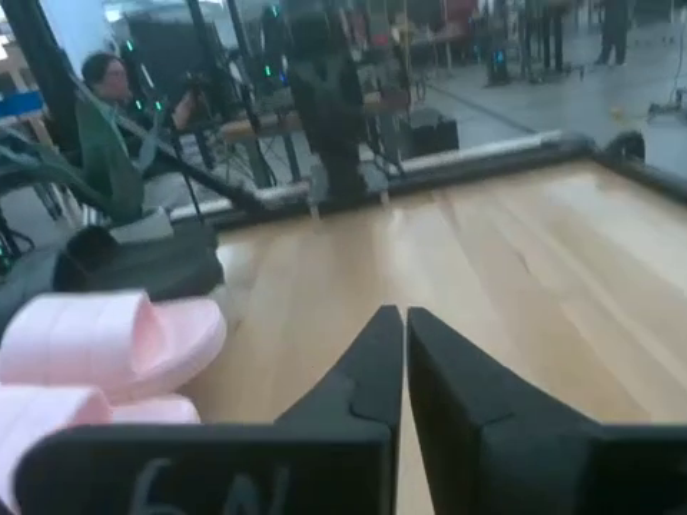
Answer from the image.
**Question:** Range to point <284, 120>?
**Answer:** Approximately 550 millimetres.

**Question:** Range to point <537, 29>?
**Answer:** Approximately 4443 millimetres.

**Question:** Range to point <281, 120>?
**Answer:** Approximately 550 millimetres.

